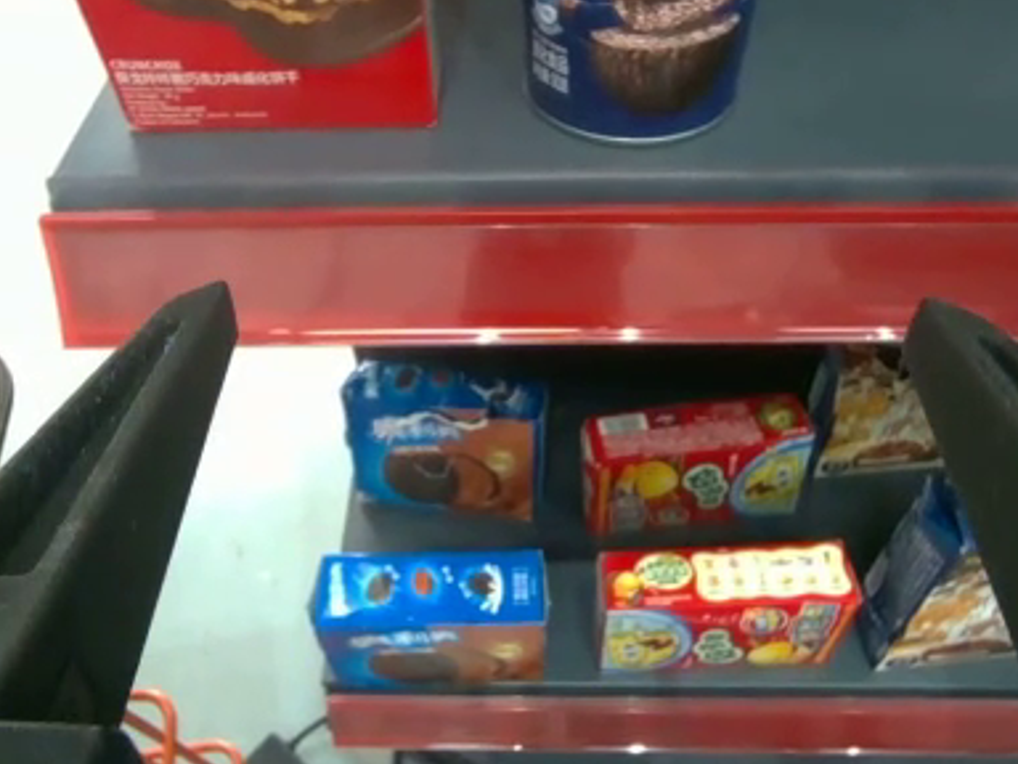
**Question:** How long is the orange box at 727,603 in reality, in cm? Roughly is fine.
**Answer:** roughly 14 cm

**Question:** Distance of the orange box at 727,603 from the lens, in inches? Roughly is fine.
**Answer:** roughly 18 in

